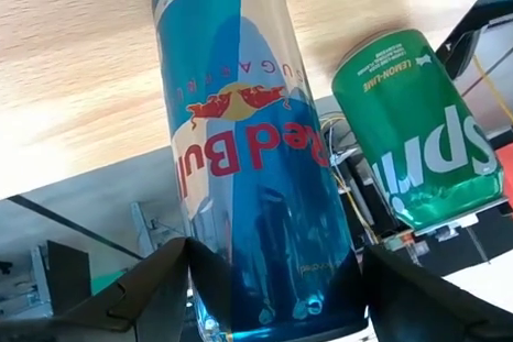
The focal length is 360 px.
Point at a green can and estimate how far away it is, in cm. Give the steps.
Pixel: (417, 121)
Edge pixels: (372, 40), (460, 216)
Size in the image = √((460 − 372)² + (216 − 40)²) = 197 px
Actual size ≈ 11.5 cm
Depth = focal length × actual size ÷ size in the image = 360 × 11.5 ÷ 197 = 21.0 cm
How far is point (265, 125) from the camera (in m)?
0.102
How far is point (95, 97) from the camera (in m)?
0.182
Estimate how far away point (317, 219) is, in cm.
9.8
